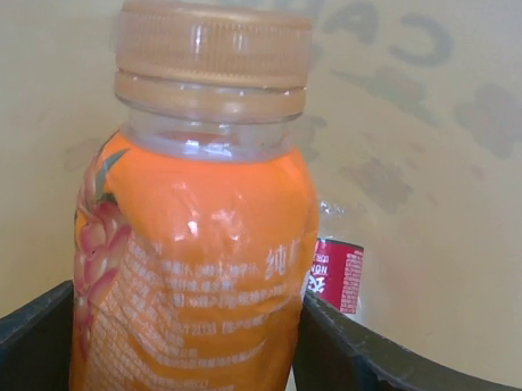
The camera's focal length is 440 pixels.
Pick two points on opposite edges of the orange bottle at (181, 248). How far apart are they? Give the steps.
Physical span ≈ 5.8 cm
Edges: (75, 237), (309, 263)
Span in the image = sqrt((309 - 75)^2 + (263 - 237)^2) = 235 px
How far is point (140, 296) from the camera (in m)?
0.095
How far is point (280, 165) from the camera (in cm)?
10.3
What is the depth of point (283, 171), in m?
0.103
